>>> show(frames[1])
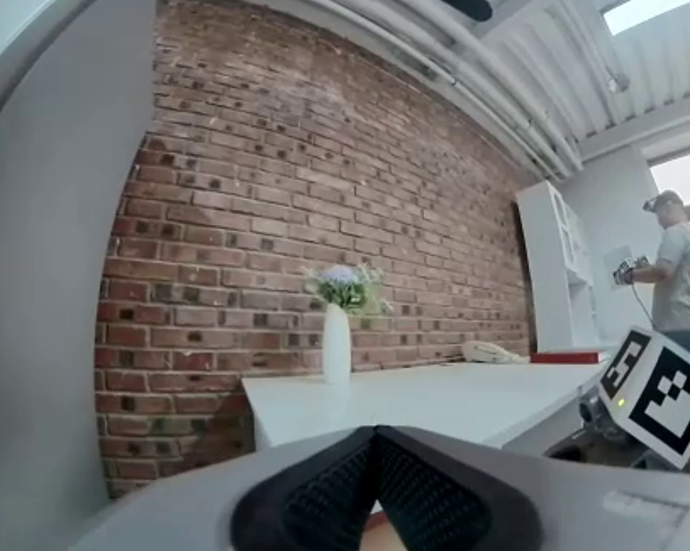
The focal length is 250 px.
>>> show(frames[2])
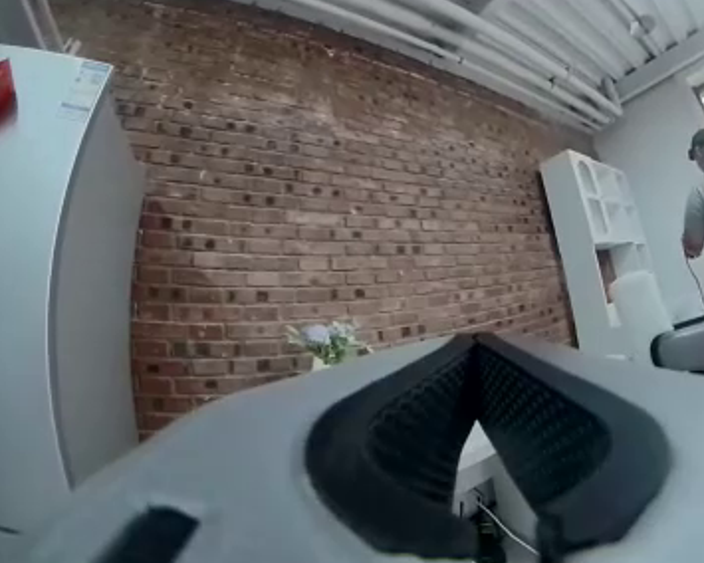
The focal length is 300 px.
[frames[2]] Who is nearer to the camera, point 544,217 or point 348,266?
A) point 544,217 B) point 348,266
B
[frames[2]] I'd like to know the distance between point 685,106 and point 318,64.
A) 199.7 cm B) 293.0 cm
B
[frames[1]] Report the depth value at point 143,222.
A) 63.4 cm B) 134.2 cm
A
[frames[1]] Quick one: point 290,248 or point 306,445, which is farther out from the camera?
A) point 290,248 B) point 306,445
A
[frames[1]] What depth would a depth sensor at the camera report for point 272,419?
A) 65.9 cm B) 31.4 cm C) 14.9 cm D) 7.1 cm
B
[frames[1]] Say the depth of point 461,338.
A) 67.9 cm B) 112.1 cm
B
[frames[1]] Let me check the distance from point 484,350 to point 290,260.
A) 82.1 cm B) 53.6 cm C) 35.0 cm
A
